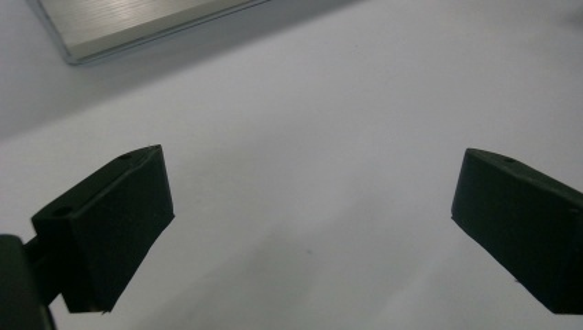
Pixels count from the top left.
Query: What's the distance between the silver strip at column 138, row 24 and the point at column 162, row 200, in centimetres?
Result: about 18.2 centimetres
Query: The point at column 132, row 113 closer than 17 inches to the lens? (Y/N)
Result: Y
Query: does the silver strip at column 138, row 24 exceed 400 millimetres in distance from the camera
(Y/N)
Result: N
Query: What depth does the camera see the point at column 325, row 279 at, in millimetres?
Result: about 131 millimetres
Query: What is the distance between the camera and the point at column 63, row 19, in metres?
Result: about 0.211 metres
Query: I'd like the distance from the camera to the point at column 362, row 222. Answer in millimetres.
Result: about 148 millimetres
